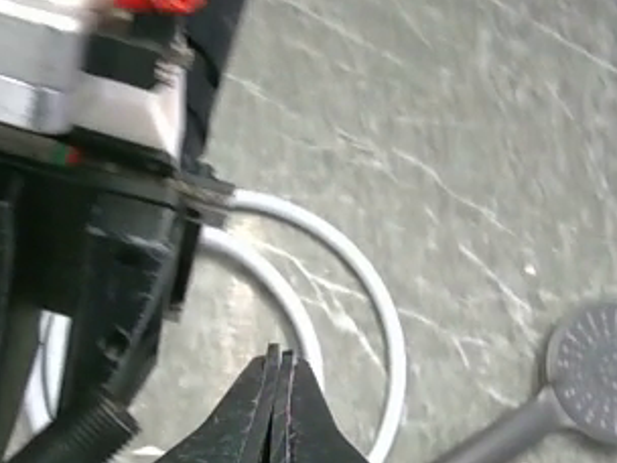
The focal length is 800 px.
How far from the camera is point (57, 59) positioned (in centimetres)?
15.7

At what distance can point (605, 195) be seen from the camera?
0.764m

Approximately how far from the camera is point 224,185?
227 mm

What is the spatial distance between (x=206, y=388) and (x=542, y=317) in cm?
30.2

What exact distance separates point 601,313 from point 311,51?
0.346m

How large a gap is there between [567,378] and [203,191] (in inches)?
19.99

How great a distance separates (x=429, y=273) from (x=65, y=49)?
0.551 metres

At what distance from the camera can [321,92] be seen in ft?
2.380

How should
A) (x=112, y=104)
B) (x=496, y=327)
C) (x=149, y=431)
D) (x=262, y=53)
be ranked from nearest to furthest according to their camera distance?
(x=112, y=104)
(x=149, y=431)
(x=496, y=327)
(x=262, y=53)

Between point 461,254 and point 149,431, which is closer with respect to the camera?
point 149,431

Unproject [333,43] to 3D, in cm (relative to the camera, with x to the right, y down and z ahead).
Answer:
(2.3, -17.3, 75.0)

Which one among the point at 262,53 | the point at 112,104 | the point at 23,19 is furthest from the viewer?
the point at 262,53

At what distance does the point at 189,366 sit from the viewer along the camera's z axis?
1.966 ft

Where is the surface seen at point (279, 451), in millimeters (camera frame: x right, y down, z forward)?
(-4, 27, 97)

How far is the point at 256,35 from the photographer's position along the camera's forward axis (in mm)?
731

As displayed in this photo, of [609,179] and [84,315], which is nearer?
[84,315]

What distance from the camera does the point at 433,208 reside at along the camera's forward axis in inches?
27.88

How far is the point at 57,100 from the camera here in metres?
0.160

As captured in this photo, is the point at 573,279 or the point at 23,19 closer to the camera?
the point at 23,19

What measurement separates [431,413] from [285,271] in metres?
0.164

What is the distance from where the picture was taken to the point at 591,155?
0.778 m

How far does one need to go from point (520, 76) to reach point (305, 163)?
25.2cm

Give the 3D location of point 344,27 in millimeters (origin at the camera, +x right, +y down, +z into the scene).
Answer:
(33, -190, 760)
